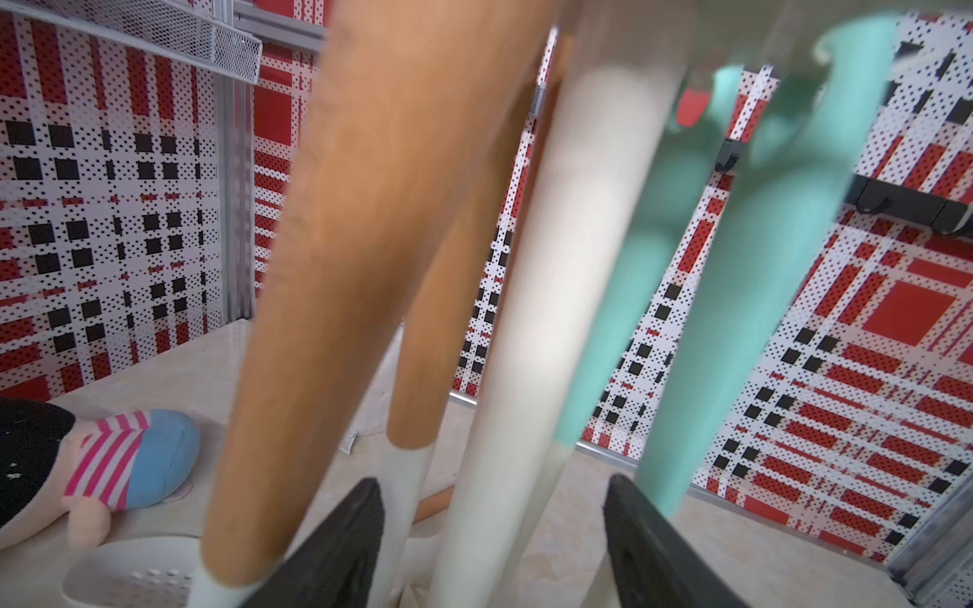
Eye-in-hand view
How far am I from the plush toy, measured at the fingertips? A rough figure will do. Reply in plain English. I'd put it at 403 millimeters.
